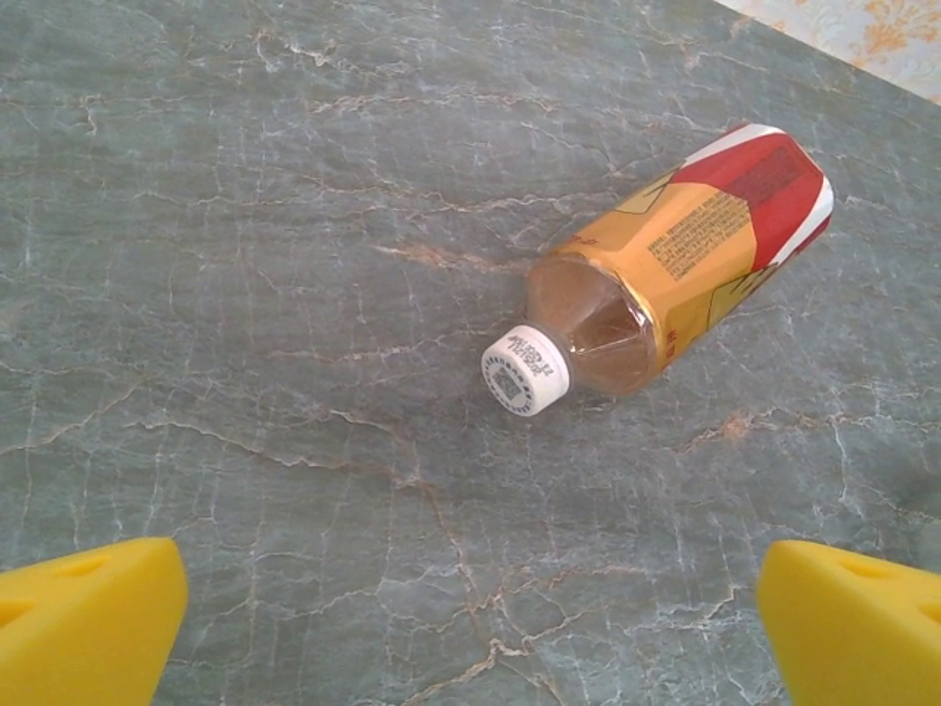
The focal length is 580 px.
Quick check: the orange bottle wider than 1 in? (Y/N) Y
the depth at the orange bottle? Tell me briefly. 8.1 in or so.
